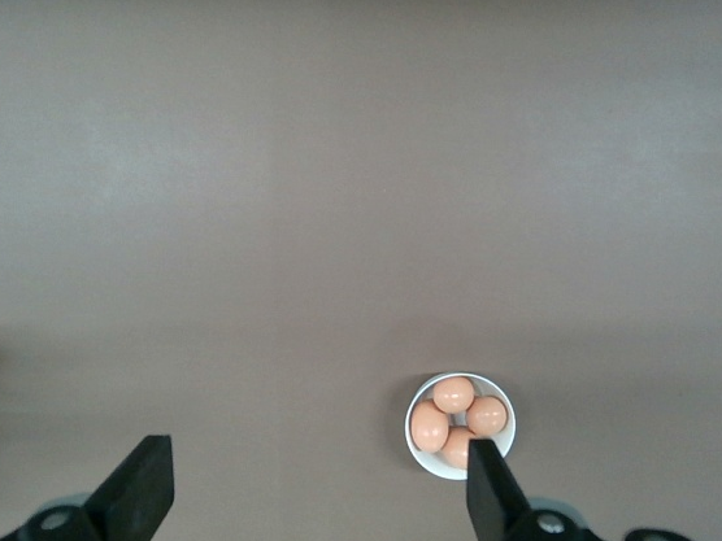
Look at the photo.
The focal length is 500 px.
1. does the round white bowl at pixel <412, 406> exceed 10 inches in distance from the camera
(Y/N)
Y
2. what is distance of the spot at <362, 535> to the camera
23.5 inches
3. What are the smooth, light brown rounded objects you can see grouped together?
They look like brown eggs.
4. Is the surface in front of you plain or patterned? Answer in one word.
Plain
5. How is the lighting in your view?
Dim and soft, with faint shadows
